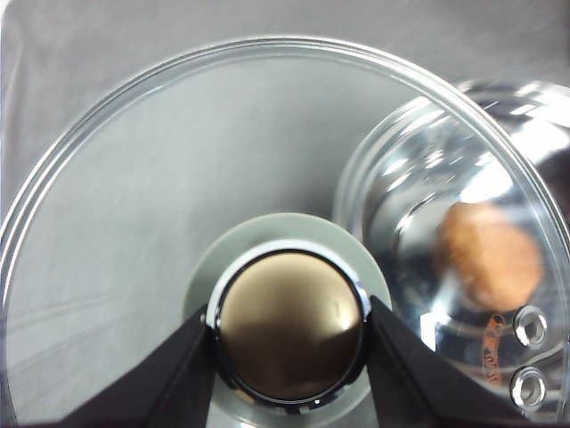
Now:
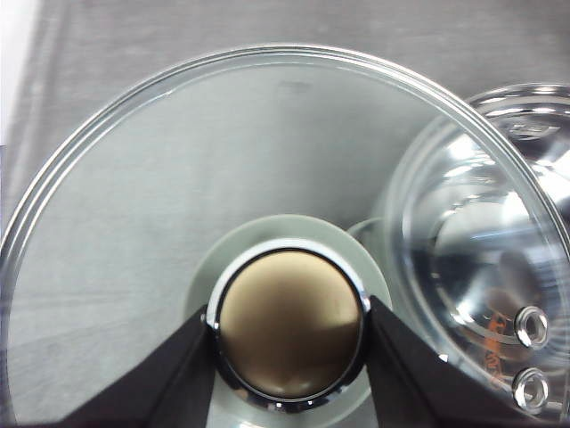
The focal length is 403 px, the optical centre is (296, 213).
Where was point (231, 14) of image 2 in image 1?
[184, 48]
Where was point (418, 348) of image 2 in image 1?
on the gripper
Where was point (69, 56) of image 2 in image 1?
[32, 107]
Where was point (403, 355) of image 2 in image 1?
on the gripper
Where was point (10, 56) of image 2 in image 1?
out of view
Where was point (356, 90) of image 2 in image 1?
[312, 106]
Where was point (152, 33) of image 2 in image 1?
[110, 75]
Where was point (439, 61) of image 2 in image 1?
hidden
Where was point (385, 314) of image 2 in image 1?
on the gripper
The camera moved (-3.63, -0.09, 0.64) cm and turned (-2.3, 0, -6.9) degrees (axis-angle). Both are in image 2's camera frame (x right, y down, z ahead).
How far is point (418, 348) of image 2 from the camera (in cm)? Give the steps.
Same point in image 1: it moves with the camera, so can't triangulate
Depth ≈ 9.4 cm
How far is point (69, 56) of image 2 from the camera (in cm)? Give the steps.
Same point in image 1: (32, 107)
Lens distortion: small
With the camera's turn undone = (32, 107) rotated by (2.3, 0, 6.9) degrees = (44, 58)
Disparity in x = 44 - 69 = -25 px
Pixels from centre = 44 - 296 = -252 px
Depth = (focal length × move right - pixels from centre × move ahead) / disparity = (403 × (-3.63) - (-252) × 0.64) / (-25) = (-1462.89 - (-161.28)) / (-25) = -1301.61 / (-25) = 52.1 cm
